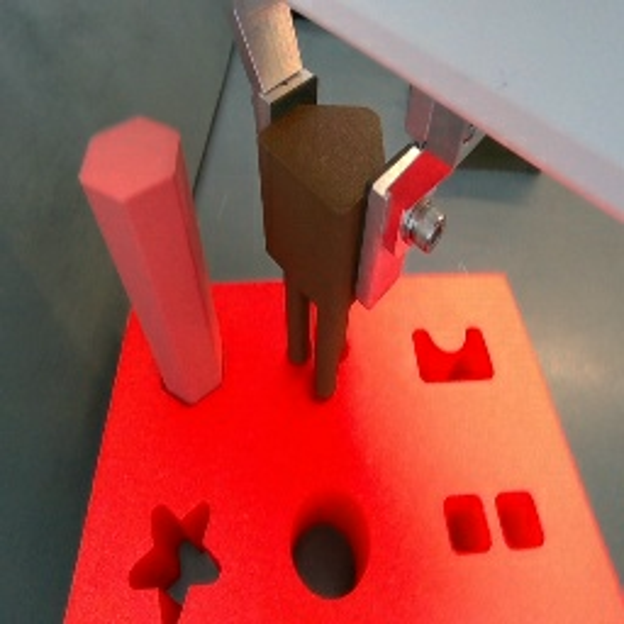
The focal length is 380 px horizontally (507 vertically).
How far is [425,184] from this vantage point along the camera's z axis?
10.5 centimetres

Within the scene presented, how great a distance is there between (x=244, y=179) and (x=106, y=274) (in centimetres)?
14.9

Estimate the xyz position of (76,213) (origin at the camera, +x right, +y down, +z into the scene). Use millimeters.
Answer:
(-146, -49, 242)

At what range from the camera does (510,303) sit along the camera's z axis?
0.23 meters

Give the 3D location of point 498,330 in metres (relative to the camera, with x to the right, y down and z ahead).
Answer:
(0.113, 0.007, 0.221)

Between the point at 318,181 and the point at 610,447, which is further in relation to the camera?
the point at 610,447

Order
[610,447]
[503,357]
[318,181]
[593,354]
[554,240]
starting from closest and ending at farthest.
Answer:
[318,181] → [503,357] → [610,447] → [593,354] → [554,240]

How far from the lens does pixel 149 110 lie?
31.7 centimetres

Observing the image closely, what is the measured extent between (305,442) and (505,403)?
106 millimetres

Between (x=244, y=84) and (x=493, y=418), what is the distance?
14.49 inches

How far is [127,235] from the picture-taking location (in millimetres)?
124

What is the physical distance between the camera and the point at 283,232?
0.443ft

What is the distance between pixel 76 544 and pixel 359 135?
7.93 inches

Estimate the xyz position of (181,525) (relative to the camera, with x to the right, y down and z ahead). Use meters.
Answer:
(-0.056, 0.072, 0.173)

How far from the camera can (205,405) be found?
19.5 cm

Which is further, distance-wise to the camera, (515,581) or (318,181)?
(515,581)

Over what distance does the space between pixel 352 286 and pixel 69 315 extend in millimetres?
179

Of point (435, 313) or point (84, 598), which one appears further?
point (435, 313)

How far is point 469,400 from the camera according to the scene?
200 millimetres

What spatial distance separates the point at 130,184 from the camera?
11.7cm

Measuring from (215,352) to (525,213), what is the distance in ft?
0.98

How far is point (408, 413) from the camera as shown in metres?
0.20

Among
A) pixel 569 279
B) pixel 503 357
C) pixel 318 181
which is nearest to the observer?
pixel 318 181
